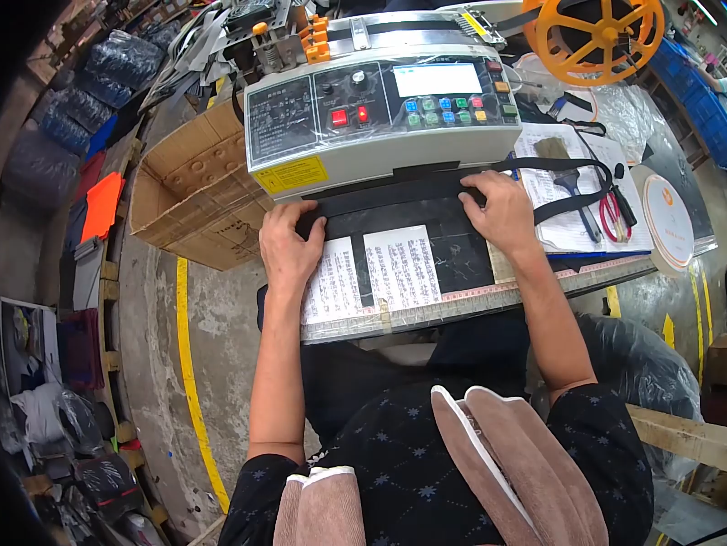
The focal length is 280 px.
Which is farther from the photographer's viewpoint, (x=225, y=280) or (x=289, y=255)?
(x=225, y=280)

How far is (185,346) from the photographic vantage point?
3.941ft

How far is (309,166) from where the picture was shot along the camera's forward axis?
373mm

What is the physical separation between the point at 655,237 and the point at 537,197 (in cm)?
35.3

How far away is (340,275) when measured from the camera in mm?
432

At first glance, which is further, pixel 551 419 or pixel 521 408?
pixel 551 419

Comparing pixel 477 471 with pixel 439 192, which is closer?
pixel 477 471

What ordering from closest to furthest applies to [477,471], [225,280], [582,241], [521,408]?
[477,471] → [521,408] → [582,241] → [225,280]

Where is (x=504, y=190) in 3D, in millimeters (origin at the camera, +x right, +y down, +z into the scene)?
(195, -118, 346)

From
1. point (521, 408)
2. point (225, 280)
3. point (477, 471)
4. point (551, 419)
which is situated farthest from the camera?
point (225, 280)

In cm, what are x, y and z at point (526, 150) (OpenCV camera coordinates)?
(30.2, -23.7, 42.7)

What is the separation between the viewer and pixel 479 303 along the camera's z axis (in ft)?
1.300

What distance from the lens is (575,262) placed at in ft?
1.260

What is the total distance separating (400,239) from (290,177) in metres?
0.194

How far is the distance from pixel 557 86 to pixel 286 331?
75.5cm

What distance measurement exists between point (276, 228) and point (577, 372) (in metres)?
0.492

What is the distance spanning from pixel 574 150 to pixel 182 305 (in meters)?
1.657

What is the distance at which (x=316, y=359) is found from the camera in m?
0.612

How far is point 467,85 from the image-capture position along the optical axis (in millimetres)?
314

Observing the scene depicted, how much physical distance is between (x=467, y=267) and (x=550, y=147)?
0.973ft

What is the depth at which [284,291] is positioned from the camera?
0.383 meters

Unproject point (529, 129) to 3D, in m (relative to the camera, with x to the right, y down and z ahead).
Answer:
(0.324, -0.296, 0.435)

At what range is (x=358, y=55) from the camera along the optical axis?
0.323 metres
